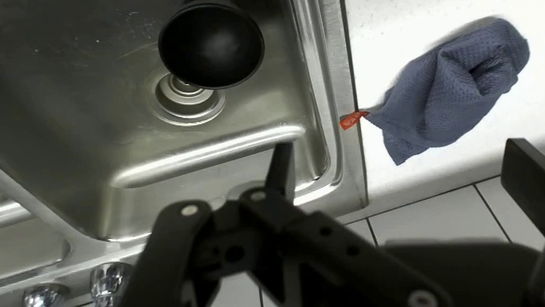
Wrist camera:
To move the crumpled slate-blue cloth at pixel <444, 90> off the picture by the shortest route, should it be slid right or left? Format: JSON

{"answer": "right"}

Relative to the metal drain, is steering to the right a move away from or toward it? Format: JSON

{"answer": "away from"}

